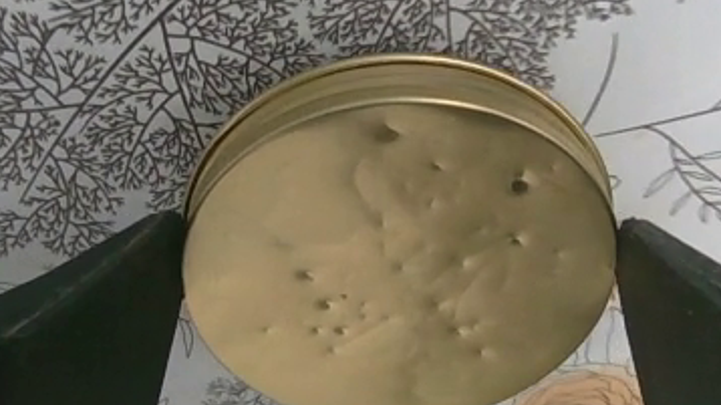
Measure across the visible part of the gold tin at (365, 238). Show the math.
Real size: about 7.7 cm
Opposite edges: (188, 238), (613, 238)
Size in pixels = 613 - 188 = 425 px
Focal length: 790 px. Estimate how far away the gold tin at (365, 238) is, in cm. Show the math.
Depth = focal length * real size / size in pixels = 790 * 7.7 / 425 = 14.3 cm
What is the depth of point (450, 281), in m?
0.15
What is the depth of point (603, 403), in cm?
20.7
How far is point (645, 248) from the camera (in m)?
0.13
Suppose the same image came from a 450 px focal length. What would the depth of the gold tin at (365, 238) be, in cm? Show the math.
Depth = focal length * real size / size in pixels = 450 * 7.7 / 425 = 8.2 cm
